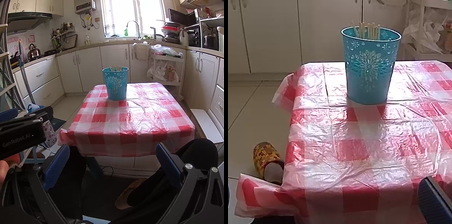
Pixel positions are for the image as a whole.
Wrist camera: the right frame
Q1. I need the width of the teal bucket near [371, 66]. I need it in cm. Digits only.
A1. 11.3

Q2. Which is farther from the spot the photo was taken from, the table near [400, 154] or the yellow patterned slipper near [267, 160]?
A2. yellow patterned slipper

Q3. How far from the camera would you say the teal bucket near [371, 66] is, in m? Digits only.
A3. 0.483

